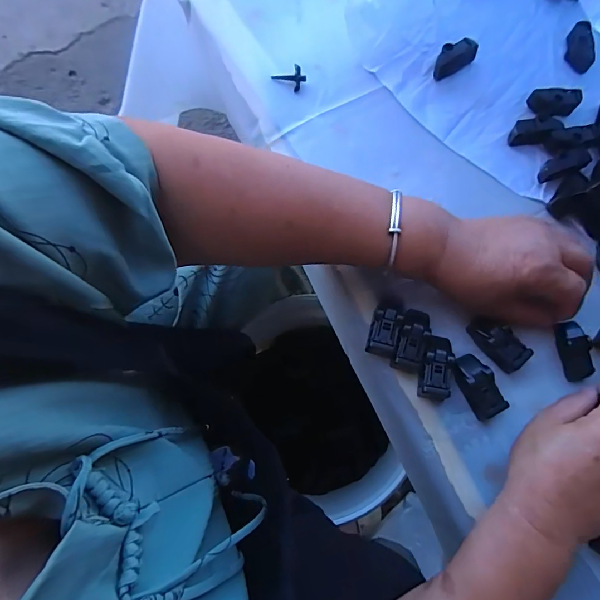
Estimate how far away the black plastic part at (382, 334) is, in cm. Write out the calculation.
Edge pixels: (391, 308), (378, 356)
Physical size ~ 4.0 cm
Apparent size = sqrt((391 - 378)**2 + (356 - 308)**2) = 50 px
Focal length ~ 400 px
Distance = focal length * physical size / apparent size = 400 * 4.0 / 50 = 32.0 cm
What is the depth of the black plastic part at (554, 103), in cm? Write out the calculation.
Edge pixels: (526, 104), (582, 100)
Physical size ~ 5.1 cm
Apparent size = sqrt((582 - 526)**2 + (104 - 100)**2) = 56 px
Distance = focal length * physical size / apparent size = 400 * 5.1 / 56 = 36.4 cm
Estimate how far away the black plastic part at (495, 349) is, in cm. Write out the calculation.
Edge pixels: (474, 318), (522, 366)
Physical size ~ 5.4 cm
Apparent size = sqrt((522 - 474)**2 + (366 - 318)**2) = 68 px
Distance = focal length * physical size / apparent size = 400 * 5.4 / 68 = 31.8 cm
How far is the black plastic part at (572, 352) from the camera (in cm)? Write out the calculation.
Edge pixels: (567, 321), (584, 381)
Physical size ~ 5.0 cm
Apparent size = sqrt((584 - 567)**2 + (381 - 321)**2) = 62 px
Distance = focal length * physical size / apparent size = 400 * 5.0 / 62 = 32.3 cm
